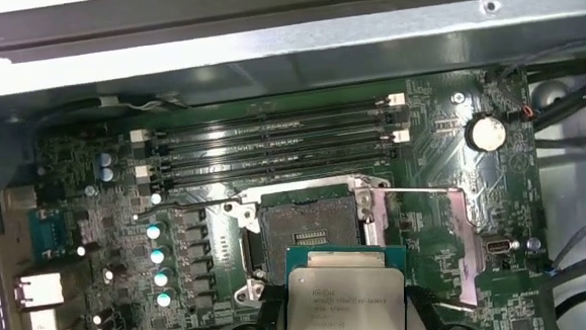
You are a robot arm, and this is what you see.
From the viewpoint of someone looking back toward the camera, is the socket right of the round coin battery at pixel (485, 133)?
Yes

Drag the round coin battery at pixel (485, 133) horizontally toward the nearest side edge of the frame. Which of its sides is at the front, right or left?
Right

